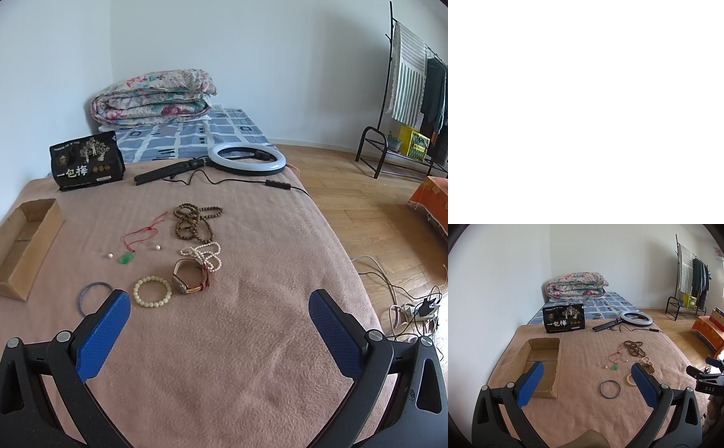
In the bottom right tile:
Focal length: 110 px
Question: How long would the black snack bag at x=564, y=318 be if I held it up to a ruler?
Options: 131 mm | 237 mm | 72 mm | 429 mm
Answer: 237 mm

Question: Width of the black snack bag at x=564, y=318 please.
Options: 33 mm | 152 mm | 71 mm | 326 mm
Answer: 152 mm

Question: how far apart the folded floral quilt at x=576, y=285 and the empty cardboard box at x=549, y=373
Options: 585 mm | 1052 mm | 325 mm | 1891 mm
Answer: 1052 mm

Question: Tell me which of the black snack bag at x=564, y=318 and the empty cardboard box at x=549, y=373 sits nearer to the lens.
Options: the black snack bag | the empty cardboard box
Answer: the empty cardboard box

